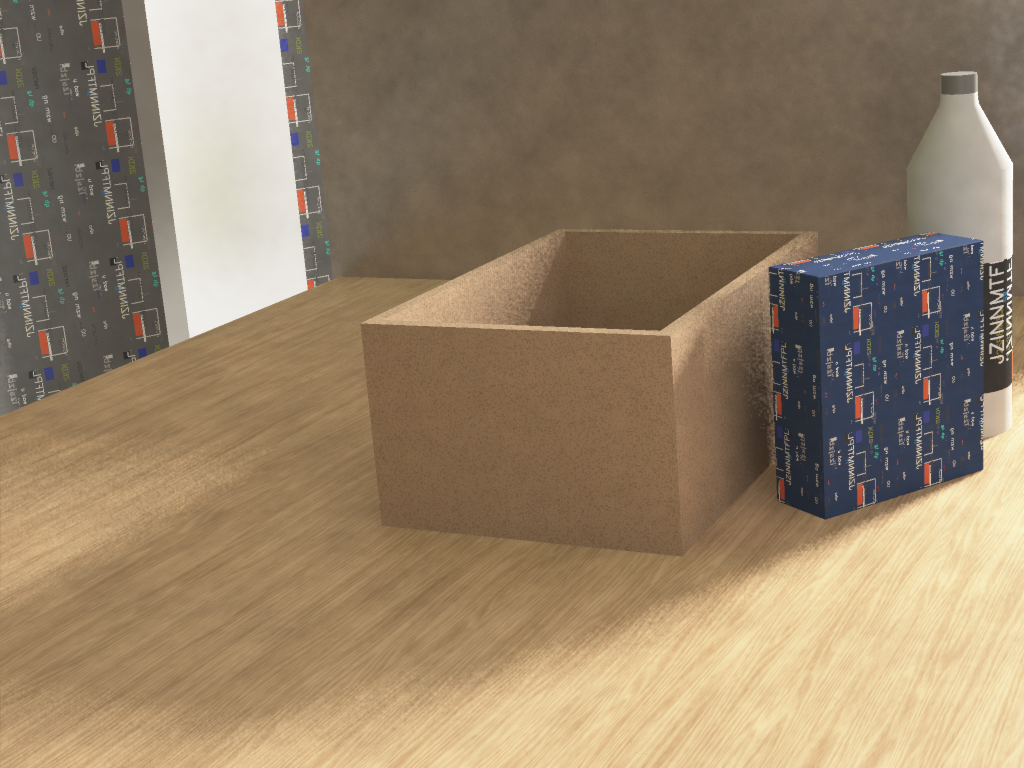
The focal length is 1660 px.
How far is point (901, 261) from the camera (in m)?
1.274
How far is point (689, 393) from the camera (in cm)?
123.2
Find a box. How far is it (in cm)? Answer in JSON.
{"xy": [877, 371], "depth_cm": 128.3}
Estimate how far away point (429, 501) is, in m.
1.323
